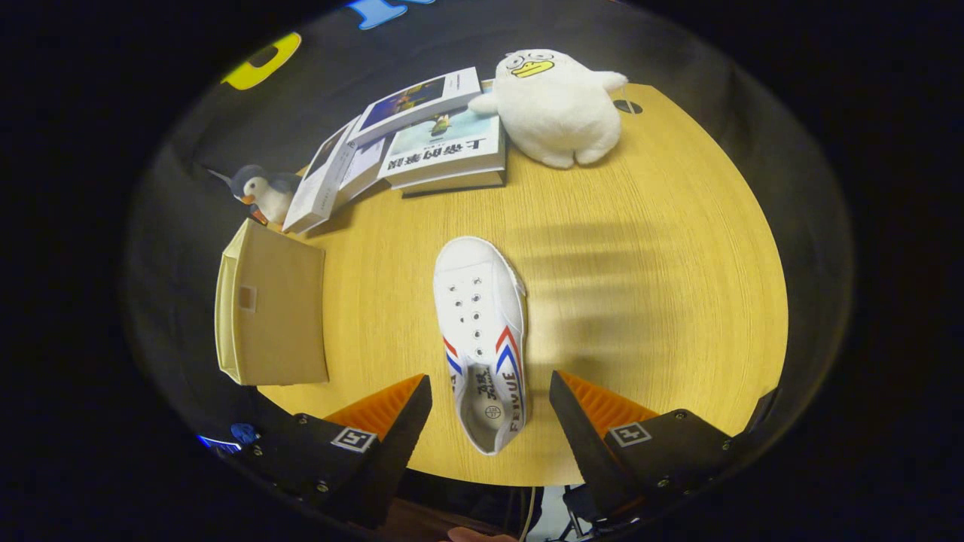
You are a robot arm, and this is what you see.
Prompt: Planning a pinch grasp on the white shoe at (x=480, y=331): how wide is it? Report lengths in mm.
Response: I'd say 78 mm.

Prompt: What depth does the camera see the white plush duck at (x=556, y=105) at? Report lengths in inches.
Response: Close to 7 in.

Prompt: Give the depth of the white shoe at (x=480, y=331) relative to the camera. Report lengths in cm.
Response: Approximately 22 cm.

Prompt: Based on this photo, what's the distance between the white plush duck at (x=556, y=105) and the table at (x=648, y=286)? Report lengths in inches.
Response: Straight line: 10 in.

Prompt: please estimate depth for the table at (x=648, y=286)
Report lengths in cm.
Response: Estimated at 23 cm.

